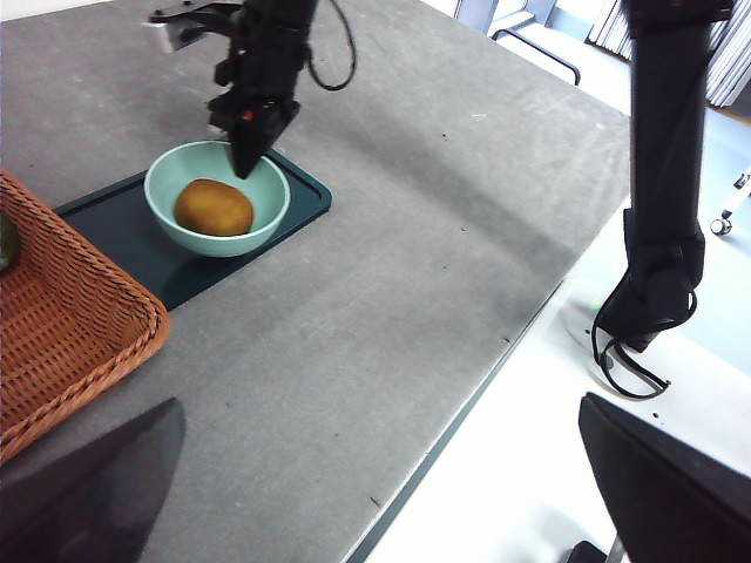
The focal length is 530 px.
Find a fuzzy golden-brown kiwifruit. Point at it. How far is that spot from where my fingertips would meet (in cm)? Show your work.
Where the fingertips would meet: at (388, 410), depth: about 12.3 cm
Fuzzy golden-brown kiwifruit: at (214, 208), depth: about 50.9 cm
Forward = object depth - fingertip depth = 50.9 - 12.3 = 38.6 cm
Right of the fingertips: about -16.3 cm
Down from the fingertips: about -10.0 cm
Total distance = sqrt(forward^2 + right^2 + down^2) = sqrt(38.6^2 + (-16.3)^2 + (-10.0)^2) = 43.1 cm
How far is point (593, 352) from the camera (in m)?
0.56
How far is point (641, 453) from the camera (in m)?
0.10
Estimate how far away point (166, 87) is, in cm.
70.4
